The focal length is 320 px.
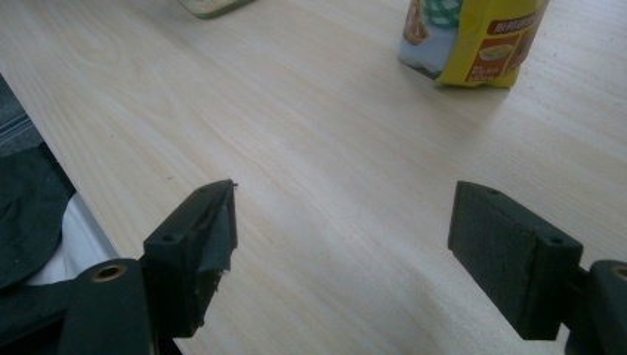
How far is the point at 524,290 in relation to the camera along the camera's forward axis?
2.67 inches

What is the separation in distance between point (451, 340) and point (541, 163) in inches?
3.68

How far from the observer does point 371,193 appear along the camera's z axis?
150mm

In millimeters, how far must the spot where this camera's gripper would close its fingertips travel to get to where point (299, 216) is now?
40

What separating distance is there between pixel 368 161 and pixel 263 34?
0.129 metres

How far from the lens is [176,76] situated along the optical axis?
0.211m

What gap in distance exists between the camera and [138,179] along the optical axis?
168 mm

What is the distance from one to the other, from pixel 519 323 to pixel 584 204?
100 millimetres

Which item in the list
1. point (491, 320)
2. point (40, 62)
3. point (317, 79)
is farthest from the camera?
point (40, 62)

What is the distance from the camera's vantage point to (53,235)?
24.6 centimetres

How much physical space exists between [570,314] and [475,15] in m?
0.120

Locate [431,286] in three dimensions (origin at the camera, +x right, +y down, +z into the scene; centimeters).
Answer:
(4.6, 4.3, 12.5)

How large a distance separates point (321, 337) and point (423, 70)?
15.5 cm

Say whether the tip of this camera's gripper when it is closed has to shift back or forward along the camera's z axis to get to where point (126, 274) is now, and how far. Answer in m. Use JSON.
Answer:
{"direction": "back", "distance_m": 0.053}

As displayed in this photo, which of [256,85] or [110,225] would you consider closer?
[110,225]

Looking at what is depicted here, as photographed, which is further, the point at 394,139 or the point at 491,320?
the point at 394,139

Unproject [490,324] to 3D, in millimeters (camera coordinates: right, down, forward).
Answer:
(65, 54, 116)

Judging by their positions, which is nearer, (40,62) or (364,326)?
(364,326)

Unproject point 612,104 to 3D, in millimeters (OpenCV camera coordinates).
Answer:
(153, -37, 163)

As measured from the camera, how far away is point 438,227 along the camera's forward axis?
13.8 centimetres

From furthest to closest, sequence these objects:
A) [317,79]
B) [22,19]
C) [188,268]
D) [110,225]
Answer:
[22,19] > [317,79] > [110,225] > [188,268]

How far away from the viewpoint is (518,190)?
0.470ft

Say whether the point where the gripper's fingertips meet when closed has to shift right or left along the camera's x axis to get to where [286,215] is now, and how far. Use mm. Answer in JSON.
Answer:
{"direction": "left", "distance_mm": 21}

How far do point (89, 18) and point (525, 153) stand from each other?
13.06 inches

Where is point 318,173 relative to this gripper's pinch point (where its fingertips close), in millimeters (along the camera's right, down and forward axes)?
(-6, -8, 46)

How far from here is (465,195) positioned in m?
0.092

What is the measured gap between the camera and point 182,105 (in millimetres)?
195
